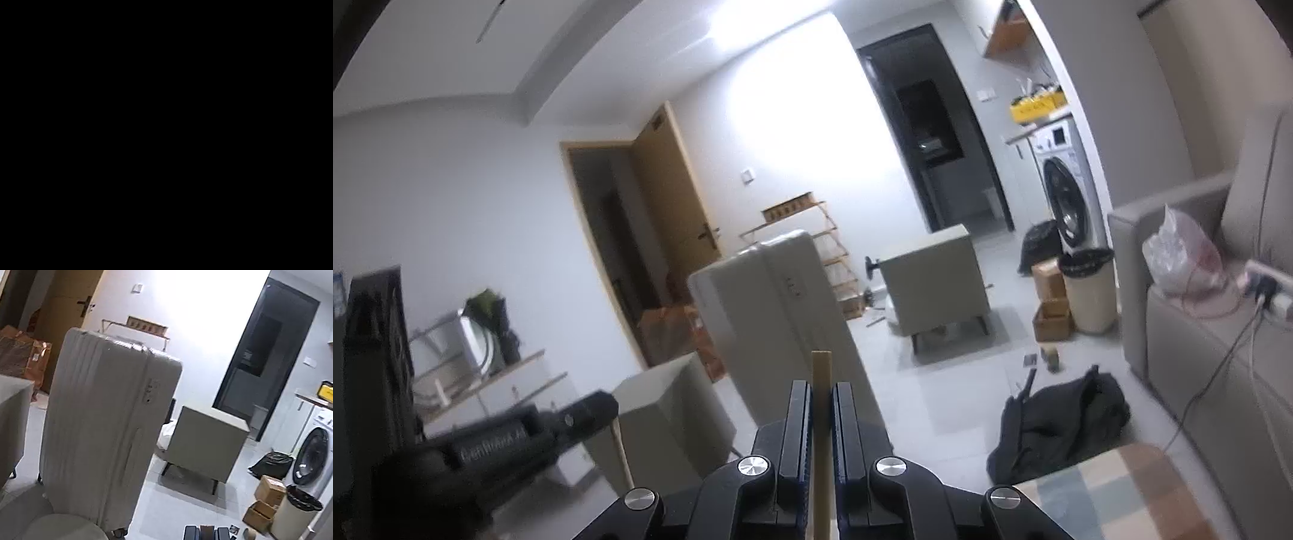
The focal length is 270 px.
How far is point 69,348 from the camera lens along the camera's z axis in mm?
950

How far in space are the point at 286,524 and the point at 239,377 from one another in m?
2.421

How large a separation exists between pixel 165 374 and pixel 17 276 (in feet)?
10.600

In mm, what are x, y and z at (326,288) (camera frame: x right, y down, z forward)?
(1898, -1636, 2778)

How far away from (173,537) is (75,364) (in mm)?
851

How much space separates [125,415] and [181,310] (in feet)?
6.863

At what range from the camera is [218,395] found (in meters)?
2.951

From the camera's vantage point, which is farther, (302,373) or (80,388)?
(302,373)

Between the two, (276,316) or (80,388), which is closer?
(80,388)

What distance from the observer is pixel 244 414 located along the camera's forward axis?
3.598m

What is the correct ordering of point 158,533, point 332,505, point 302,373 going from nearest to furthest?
point 158,533, point 332,505, point 302,373

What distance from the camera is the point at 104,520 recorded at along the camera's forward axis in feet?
2.915

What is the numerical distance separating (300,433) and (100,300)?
249.3 centimetres

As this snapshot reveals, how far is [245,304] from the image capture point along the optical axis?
254.2 centimetres

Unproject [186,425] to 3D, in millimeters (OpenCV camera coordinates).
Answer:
(116, 123, 1593)

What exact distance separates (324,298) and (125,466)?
335.1cm

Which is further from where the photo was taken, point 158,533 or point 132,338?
point 132,338

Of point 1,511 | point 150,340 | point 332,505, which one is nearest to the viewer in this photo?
point 1,511

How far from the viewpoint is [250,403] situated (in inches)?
139.23

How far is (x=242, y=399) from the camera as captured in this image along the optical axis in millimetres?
3539

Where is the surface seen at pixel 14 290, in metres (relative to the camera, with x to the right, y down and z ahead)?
(-1.974, -1.602, 2.850)

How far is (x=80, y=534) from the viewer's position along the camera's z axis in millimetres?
715

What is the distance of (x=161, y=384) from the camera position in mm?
826
